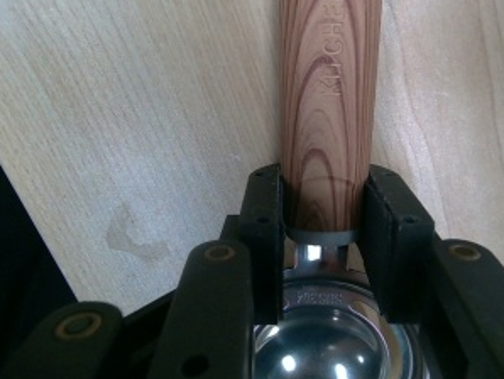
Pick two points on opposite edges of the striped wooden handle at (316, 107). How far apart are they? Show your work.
True size: about 1.9 cm
Edges: (283, 107), (372, 107)
Size in the image = 372 - 283 = 89 px
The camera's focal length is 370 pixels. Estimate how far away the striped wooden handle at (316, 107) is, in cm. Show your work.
Distance = focal length * true size / size in the image = 370 * 1.9 / 89 = 7.9 cm
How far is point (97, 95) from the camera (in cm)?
9.9
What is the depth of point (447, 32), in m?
0.096
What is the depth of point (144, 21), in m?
0.094
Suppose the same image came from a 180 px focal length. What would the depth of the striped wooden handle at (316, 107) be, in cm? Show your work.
Distance = focal length * true size / size in the image = 180 * 1.9 / 89 = 3.8 cm
